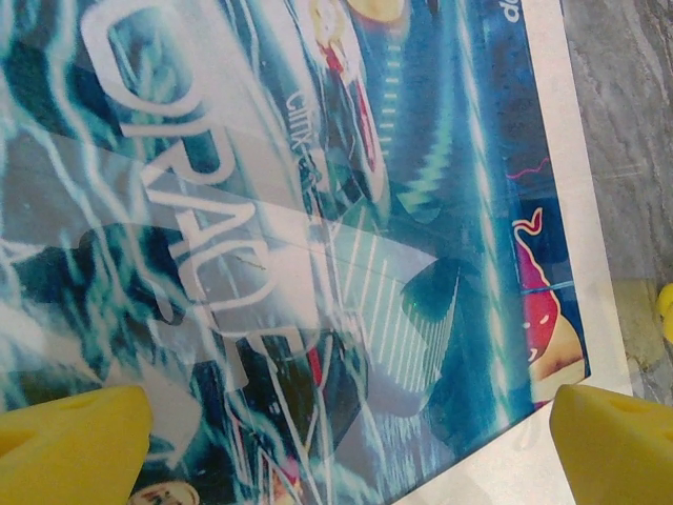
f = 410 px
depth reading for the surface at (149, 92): 100 millimeters
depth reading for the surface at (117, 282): 94 millimeters
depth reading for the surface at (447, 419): 135 millimeters
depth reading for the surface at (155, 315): 98 millimeters
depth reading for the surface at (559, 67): 175 millimeters
